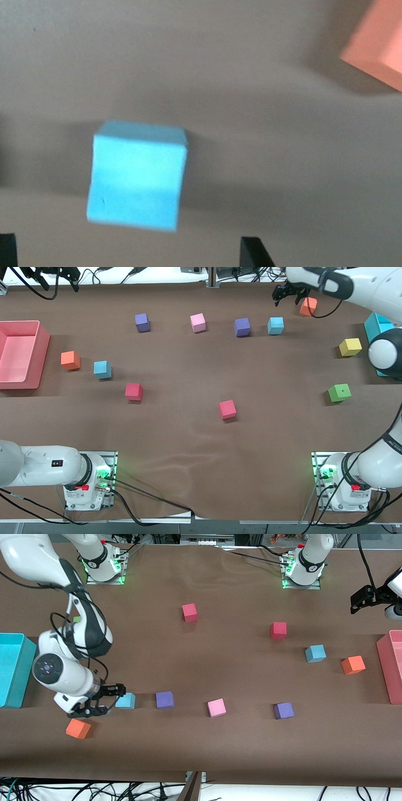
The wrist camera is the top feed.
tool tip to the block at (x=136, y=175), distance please 9.4 cm
